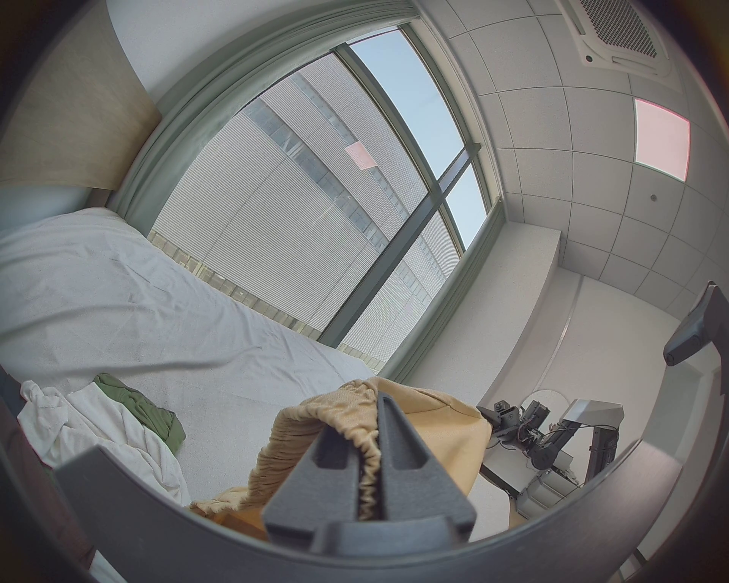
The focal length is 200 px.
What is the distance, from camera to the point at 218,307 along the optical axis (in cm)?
71.2

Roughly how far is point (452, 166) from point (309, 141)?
4.832ft

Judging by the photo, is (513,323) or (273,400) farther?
(513,323)

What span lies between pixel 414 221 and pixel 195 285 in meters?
1.592

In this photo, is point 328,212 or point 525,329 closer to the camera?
point 328,212

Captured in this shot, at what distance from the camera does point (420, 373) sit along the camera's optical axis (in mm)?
2004

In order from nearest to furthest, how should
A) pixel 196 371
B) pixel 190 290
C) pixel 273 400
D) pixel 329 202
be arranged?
pixel 196 371 < pixel 273 400 < pixel 190 290 < pixel 329 202

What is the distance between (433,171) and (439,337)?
1744 mm

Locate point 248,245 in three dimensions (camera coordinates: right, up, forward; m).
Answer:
(-0.673, 0.276, 1.032)

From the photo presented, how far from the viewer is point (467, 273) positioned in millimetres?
2040

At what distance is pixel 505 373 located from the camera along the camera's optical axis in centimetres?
186.7

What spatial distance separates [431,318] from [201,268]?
1908 millimetres

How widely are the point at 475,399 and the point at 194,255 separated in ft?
7.993

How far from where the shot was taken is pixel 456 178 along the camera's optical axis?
64.30 inches

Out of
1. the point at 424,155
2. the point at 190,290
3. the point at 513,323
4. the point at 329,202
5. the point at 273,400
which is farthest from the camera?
the point at 513,323

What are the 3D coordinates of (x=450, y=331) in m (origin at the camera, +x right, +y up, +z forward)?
(0.962, -0.445, 2.070)

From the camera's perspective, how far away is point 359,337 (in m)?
1.666

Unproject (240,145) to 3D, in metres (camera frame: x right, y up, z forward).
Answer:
(-0.669, 0.794, 0.800)

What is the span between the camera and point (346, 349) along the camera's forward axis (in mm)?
1630

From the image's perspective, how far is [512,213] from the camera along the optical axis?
7.004 ft

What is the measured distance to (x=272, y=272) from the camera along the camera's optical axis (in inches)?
45.95

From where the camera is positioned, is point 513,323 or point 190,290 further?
point 513,323

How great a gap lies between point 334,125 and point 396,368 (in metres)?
2.063
